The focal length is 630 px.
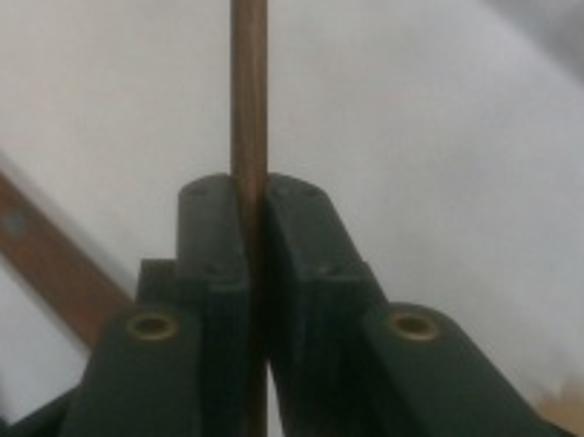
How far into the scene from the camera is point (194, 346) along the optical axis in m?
0.06

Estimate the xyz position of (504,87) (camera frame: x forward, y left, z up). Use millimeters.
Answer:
(183, -58, 37)

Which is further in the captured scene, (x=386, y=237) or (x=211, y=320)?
(x=386, y=237)

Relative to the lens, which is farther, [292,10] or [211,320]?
[292,10]

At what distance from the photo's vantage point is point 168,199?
16.2cm

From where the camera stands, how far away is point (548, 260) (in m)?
0.17

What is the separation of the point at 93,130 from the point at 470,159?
102 millimetres

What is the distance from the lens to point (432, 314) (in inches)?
2.93

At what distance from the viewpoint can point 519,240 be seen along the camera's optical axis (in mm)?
171

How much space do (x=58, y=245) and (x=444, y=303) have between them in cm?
9.6

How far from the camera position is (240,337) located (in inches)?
2.84

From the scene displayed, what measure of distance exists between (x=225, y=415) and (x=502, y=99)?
0.453 feet

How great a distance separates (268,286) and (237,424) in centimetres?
1.9

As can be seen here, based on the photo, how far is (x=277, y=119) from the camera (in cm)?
17.2

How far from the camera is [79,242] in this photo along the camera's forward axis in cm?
15.6

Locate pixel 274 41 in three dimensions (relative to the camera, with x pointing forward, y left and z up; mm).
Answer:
(179, 5, 51)

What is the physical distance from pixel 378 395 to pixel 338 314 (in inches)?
0.47

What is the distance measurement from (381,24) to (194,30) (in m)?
0.05

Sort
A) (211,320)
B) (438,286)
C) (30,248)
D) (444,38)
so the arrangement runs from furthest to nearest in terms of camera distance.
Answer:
(444,38)
(438,286)
(30,248)
(211,320)

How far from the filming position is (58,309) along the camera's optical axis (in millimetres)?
142

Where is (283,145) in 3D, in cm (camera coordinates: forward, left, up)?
(17.0, 0.3, 2.0)

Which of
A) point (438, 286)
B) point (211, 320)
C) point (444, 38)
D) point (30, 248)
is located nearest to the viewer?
point (211, 320)
